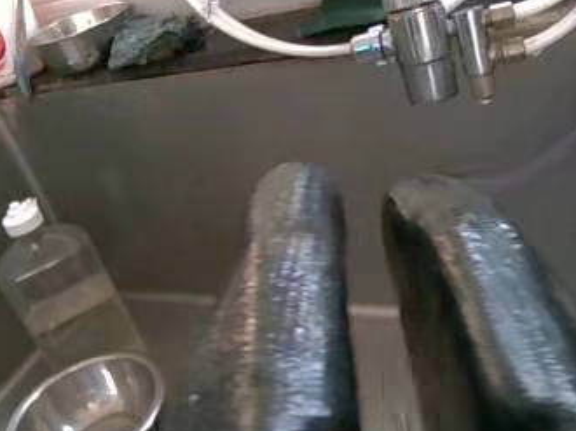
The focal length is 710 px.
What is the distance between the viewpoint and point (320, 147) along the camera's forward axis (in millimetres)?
459

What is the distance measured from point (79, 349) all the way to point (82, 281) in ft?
0.184

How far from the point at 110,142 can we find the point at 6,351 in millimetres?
202

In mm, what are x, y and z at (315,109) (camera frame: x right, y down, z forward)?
(17, -68, 443)

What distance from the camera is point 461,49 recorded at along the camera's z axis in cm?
27.1

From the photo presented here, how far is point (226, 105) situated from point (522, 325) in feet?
1.390

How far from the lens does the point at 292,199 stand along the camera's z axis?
3.33 inches

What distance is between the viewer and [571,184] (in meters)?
0.392

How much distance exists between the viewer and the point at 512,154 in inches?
15.71

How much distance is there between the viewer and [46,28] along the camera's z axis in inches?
21.95

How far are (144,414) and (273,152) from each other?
0.203 metres

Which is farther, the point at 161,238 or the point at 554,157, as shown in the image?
the point at 161,238

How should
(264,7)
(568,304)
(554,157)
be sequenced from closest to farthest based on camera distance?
(568,304), (554,157), (264,7)

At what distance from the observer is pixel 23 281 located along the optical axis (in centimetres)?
51.6

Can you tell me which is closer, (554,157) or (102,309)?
(554,157)

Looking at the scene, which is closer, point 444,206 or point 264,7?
point 444,206

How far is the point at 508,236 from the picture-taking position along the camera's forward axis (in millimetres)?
74

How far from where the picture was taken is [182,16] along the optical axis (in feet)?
1.654

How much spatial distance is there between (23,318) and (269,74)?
0.269 m

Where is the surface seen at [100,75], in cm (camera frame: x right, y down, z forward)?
(-14.0, -10.4, 52.0)

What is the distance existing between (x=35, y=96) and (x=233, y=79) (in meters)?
0.190

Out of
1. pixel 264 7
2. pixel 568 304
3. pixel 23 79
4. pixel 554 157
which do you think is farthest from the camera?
pixel 23 79

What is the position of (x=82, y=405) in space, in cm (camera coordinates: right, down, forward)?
(-15.1, 14.0, 51.3)
